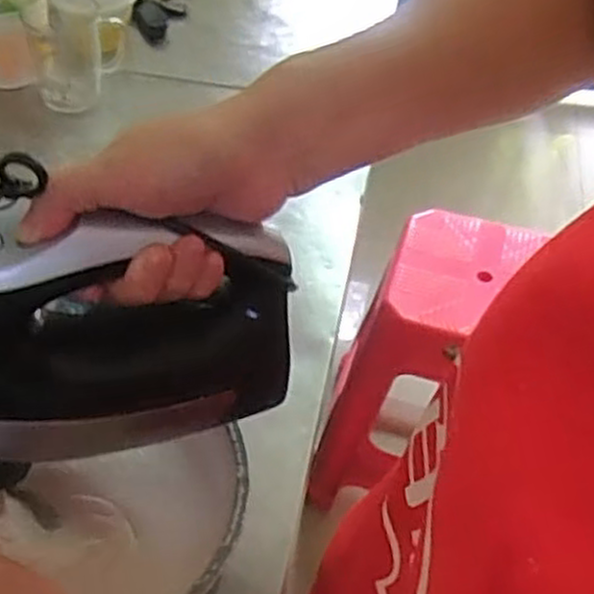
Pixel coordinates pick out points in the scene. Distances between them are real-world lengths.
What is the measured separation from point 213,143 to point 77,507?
23.5 centimetres

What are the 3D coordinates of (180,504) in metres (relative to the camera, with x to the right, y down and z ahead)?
(-0.069, 0.123, 0.430)

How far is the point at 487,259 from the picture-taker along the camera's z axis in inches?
49.41

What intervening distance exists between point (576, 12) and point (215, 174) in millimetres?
194

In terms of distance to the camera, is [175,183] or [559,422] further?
[175,183]

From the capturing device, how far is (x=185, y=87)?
986 millimetres

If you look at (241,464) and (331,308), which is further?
(331,308)

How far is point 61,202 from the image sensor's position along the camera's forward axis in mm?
308

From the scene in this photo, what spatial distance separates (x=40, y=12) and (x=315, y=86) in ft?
2.115

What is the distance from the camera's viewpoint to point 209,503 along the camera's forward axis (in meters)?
0.429

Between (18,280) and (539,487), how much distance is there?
0.214m

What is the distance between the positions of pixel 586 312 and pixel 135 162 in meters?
0.181

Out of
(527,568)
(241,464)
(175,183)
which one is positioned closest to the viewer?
(527,568)

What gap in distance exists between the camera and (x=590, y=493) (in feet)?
0.633

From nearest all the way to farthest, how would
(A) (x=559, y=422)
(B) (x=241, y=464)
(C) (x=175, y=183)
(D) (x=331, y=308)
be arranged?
(A) (x=559, y=422) < (C) (x=175, y=183) < (B) (x=241, y=464) < (D) (x=331, y=308)

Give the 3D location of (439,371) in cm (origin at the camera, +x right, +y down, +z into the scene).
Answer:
(21.6, 11.8, 118.6)

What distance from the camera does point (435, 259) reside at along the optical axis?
48.94 inches

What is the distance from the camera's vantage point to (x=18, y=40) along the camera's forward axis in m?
0.874

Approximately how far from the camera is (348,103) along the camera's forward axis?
0.354 metres

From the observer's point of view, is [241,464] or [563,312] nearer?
[563,312]

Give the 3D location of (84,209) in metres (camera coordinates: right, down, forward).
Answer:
(-0.089, -0.036, 0.313)

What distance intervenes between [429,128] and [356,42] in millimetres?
55

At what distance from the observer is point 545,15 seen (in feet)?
1.270
